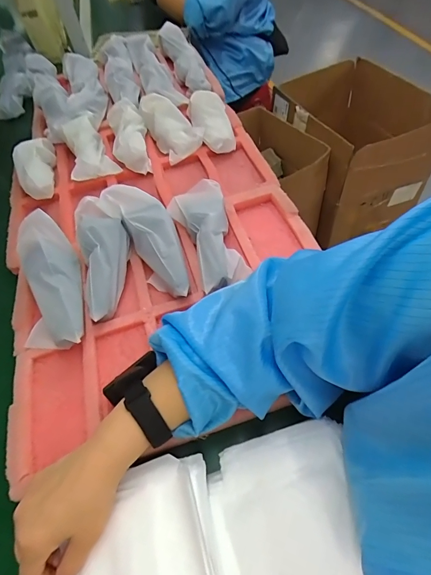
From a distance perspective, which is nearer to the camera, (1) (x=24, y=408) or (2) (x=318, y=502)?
(2) (x=318, y=502)

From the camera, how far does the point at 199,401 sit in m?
0.32

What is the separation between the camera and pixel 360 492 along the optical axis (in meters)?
0.27

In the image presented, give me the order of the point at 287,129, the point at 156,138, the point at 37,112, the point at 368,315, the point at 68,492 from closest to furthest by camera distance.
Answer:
the point at 368,315 → the point at 68,492 → the point at 156,138 → the point at 37,112 → the point at 287,129

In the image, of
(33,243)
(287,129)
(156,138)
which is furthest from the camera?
(287,129)

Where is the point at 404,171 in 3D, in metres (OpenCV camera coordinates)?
(0.630, -0.386, 1.147)

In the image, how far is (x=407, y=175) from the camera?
3.845ft

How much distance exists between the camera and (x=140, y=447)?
0.32m

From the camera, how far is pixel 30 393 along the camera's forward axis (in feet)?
1.38

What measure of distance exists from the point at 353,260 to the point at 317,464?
0.649 ft

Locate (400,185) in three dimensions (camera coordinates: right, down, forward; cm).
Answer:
(64.4, -35.4, 119.7)

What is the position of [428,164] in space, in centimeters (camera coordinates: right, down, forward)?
(72.5, -41.8, 117.5)

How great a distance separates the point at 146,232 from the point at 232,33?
101.6cm

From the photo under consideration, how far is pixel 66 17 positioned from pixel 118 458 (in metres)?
1.08

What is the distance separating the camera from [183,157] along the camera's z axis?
659mm

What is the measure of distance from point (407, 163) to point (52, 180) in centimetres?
106.0

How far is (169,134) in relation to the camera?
65.8 centimetres

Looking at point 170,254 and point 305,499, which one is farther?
point 170,254

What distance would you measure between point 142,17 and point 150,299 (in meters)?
1.13

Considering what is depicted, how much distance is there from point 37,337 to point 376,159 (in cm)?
102.5

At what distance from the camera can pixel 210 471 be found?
0.36m

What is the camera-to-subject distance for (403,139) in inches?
40.20
